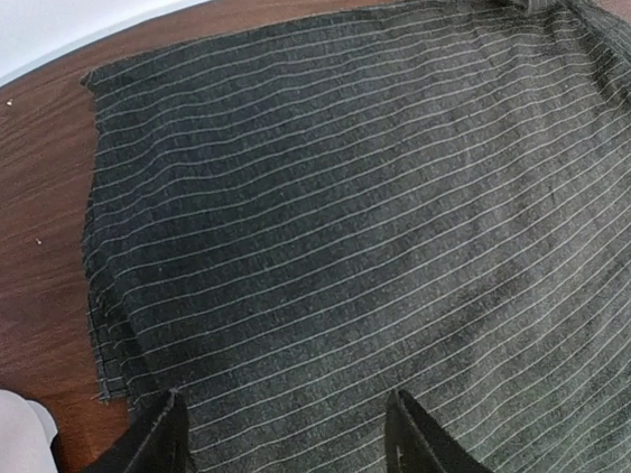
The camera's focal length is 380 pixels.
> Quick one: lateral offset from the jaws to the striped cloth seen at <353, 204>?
Roughly 43 mm to the right for the striped cloth seen at <353, 204>.
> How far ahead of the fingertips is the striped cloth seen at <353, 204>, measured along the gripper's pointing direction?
Close to 155 mm.
